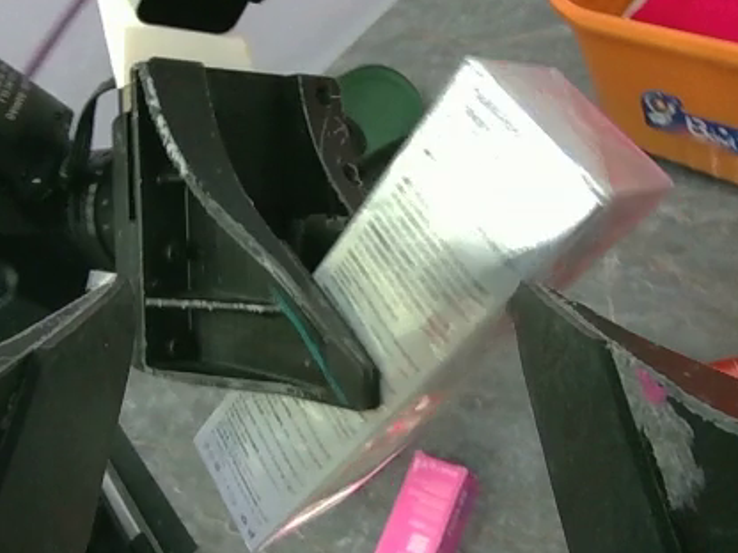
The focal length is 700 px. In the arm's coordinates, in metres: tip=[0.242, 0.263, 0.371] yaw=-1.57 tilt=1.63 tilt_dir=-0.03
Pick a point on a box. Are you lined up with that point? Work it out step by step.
Box: at (421, 534)
Where the gripper would land if lowered vertically: (388, 380)
Error right in the image: about -0.086 m (as if seen from straight overhead; perspective puts the point's pixel right of the landing spot)
Error up in the image: about 0.060 m (as if seen from straight overhead; perspective puts the point's pixel below the landing spot)
Image right, in the arm's axes = (cos(yaw), sin(yaw)) = (cos(-1.57), sin(-1.57)) = (0.001, -1.000)
Image up, in the arm's axes = (-sin(yaw), cos(yaw)) = (1.000, 0.001)
Move = error right * image right + error up * image up = -0.086 * (0.001, -1.000) + 0.060 * (1.000, 0.001) = (0.060, 0.086) m
Goal = tip + move = (0.242, 0.263) + (0.060, 0.086) = (0.302, 0.349) m
Distance to move = sqrt(0.060^2 + 0.086^2) = 0.105 m
Lined up (within 0.02 m)? 0.105 >= 0.02, so no
